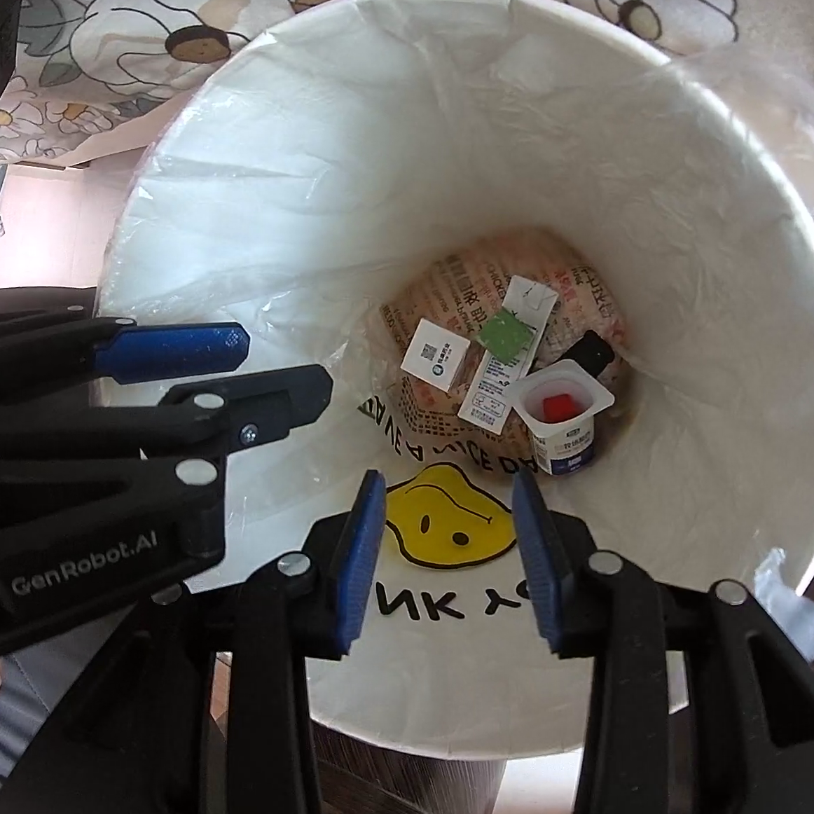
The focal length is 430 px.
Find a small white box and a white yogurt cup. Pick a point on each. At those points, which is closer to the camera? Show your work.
Small white box: pixel (434, 359), depth ≈ 32.4 cm
White yogurt cup: pixel (562, 447), depth ≈ 28.6 cm
Comparison: 28.6 < 32.4
Closer: white yogurt cup
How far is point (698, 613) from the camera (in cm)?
6.6
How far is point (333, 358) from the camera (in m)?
0.273
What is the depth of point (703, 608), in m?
0.066
